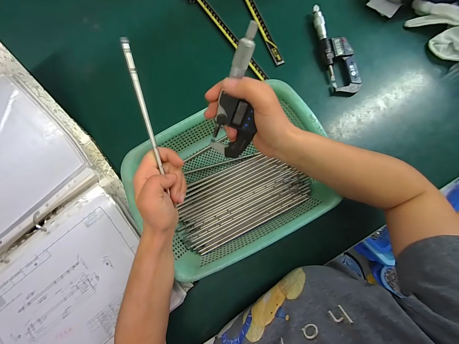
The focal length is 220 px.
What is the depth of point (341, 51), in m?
0.392
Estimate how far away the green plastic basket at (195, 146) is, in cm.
34.9
